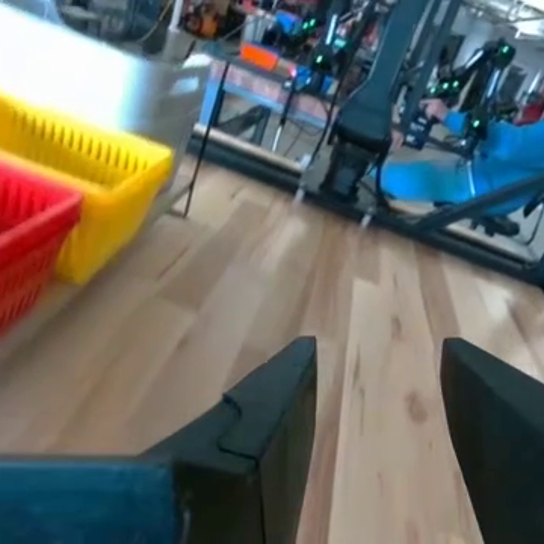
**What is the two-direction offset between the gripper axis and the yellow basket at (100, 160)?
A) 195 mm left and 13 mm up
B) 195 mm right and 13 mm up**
A

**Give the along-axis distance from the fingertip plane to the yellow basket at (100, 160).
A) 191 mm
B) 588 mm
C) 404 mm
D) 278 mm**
D

